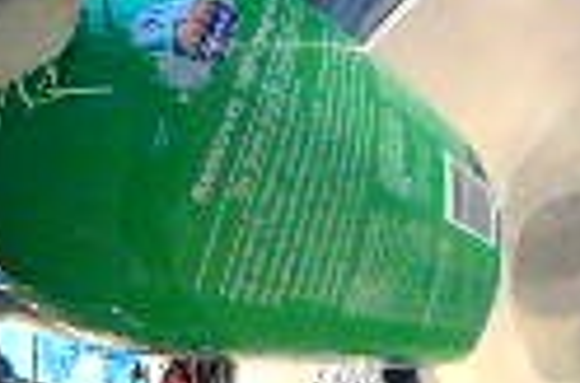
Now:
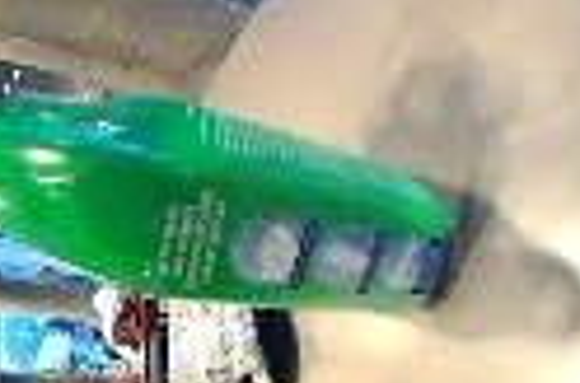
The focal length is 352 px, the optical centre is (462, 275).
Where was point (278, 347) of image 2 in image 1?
out of view
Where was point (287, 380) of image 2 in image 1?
out of view
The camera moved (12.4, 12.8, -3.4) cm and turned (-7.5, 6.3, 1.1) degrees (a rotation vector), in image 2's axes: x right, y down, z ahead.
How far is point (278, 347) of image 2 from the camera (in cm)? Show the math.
In image 1: out of view, so can't triangulate
Estimated depth ≈ 27.3 cm
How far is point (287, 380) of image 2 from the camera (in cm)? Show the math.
In image 1: out of view, so can't triangulate
Estimated depth ≈ 26.4 cm
